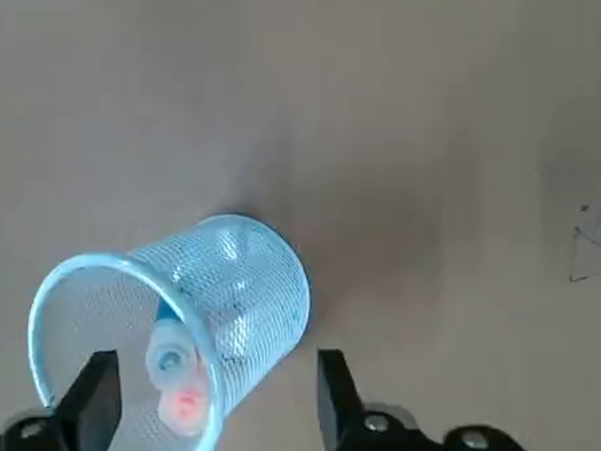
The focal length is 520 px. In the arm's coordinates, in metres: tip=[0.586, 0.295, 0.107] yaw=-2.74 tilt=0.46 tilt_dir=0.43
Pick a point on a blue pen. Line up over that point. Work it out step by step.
Blue pen: pixel (167, 359)
Where the gripper would land: (328, 274)
Error right in the picture ≈ -0.033 m
Error up in the picture ≈ -0.012 m
Picture right, in the arm's axes = (cos(yaw), sin(yaw)) = (cos(-2.74), sin(-2.74)) = (-0.920, -0.391)
Picture up, in the arm's axes = (-sin(yaw), cos(yaw)) = (0.391, -0.920)
Move = error right * picture right + error up * picture up = -0.033 * (-0.920, -0.391) + (-0.012) * (0.391, -0.920) = (0.026, 0.024) m
New position = tip + move = (0.586, 0.295) + (0.026, 0.024) = (0.612, 0.319) m
Distance to move = sqrt(0.026^2 + 0.024^2) = 0.035 m
Lined up already (within 0.02 m)? 0.035 >= 0.02, so no
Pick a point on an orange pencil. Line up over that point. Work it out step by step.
Orange pencil: pixel (180, 407)
Where the gripper would land: (328, 274)
Error right in the picture ≈ -0.029 m
Error up in the picture ≈ -0.031 m
Picture right, in the arm's axes = (cos(yaw), sin(yaw)) = (cos(-2.74), sin(-2.74)) = (-0.920, -0.391)
Picture up, in the arm's axes = (-sin(yaw), cos(yaw)) = (0.391, -0.920)
Move = error right * picture right + error up * picture up = -0.029 * (-0.920, -0.391) + (-0.031) * (0.391, -0.920) = (0.015, 0.040) m
New position = tip + move = (0.586, 0.295) + (0.015, 0.040) = (0.601, 0.335) m
Distance to move = sqrt(0.015^2 + 0.040^2) = 0.043 m
Lined up already (within 0.02 m)? 0.043 >= 0.02, so no
